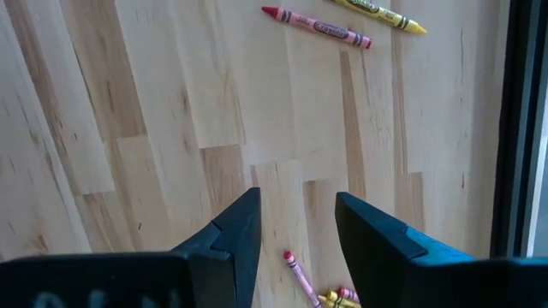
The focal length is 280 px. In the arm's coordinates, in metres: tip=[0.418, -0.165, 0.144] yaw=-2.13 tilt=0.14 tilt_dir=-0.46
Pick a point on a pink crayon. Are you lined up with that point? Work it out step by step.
Pink crayon: at (282, 15)
Going straight down, the gripper lands at: (292, 140)
Gap right in the picture ≈ -0.009 m
Gap up in the picture ≈ 0.104 m
Picture right, in the arm's axes = (cos(yaw), sin(yaw)) = (cos(-2.13), sin(-2.13)) = (-0.531, -0.848)
Picture up, in the arm's axes = (-sin(yaw), cos(yaw)) = (0.848, -0.531)
Move = gap right * picture right + gap up * picture up = -0.009 * (-0.531, -0.848) + 0.104 * (0.848, -0.531) = (0.093, -0.048) m
Target = tip + move = (0.418, -0.165) + (0.093, -0.048) = (0.511, -0.213) m
Distance to move = sqrt(0.093^2 + (-0.048)^2) = 0.105 m
Lined up (within 0.02 m)? 0.105 >= 0.02, so no
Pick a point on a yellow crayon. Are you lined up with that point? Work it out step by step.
Yellow crayon: at (389, 16)
Going straight down, the gripper lands at: (292, 140)
Gap right in the picture ≈ 0.077 m
Gap up in the picture ≈ 0.104 m
Picture right, in the arm's axes = (cos(yaw), sin(yaw)) = (cos(-2.13), sin(-2.13)) = (-0.531, -0.848)
Picture up, in the arm's axes = (-sin(yaw), cos(yaw)) = (0.848, -0.531)
Move = gap right * picture right + gap up * picture up = 0.077 * (-0.531, -0.848) + 0.104 * (0.848, -0.531) = (0.047, -0.121) m
Target = tip + move = (0.418, -0.165) + (0.047, -0.121) = (0.465, -0.286) m
Distance to move = sqrt(0.047^2 + (-0.121)^2) = 0.130 m
Lined up (within 0.02 m)? 0.130 >= 0.02, so no
